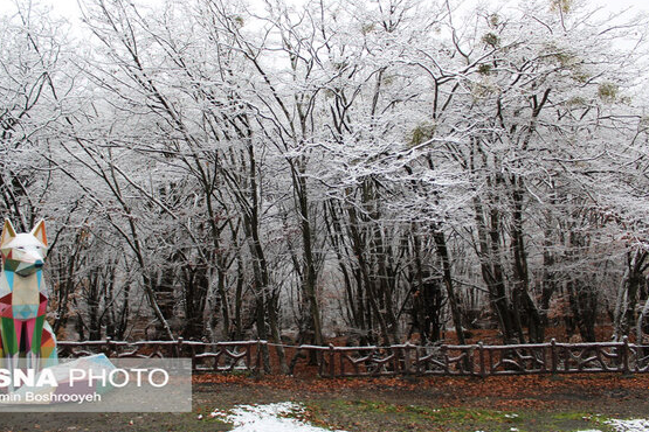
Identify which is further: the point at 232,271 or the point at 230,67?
the point at 232,271

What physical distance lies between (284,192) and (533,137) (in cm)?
705

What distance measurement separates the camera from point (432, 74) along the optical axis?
10.8 meters

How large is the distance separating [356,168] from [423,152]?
1494mm

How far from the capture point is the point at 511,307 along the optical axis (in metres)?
15.4

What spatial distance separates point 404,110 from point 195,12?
18.4 feet

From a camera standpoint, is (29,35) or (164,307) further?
(164,307)

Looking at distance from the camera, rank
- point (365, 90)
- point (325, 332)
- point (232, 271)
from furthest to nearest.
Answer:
point (325, 332)
point (232, 271)
point (365, 90)

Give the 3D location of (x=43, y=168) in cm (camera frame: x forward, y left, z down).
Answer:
(1185, 699, -118)

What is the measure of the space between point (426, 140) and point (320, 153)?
252cm

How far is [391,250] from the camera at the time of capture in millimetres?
15464

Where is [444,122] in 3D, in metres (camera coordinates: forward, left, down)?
(11.85, -2.98, -2.33)

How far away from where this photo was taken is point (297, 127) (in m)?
13.3

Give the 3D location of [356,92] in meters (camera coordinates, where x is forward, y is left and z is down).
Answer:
(11.75, -0.77, -3.03)

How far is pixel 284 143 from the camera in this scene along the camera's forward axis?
11.7 meters

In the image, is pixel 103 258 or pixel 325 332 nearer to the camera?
pixel 103 258

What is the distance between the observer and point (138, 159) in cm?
1374

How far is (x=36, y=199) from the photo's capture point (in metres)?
12.8

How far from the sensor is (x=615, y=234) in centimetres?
1159

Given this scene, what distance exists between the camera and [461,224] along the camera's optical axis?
450 inches

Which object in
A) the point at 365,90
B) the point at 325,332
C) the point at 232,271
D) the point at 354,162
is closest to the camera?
the point at 354,162

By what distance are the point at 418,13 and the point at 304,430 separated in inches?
389

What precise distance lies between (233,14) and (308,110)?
112 inches
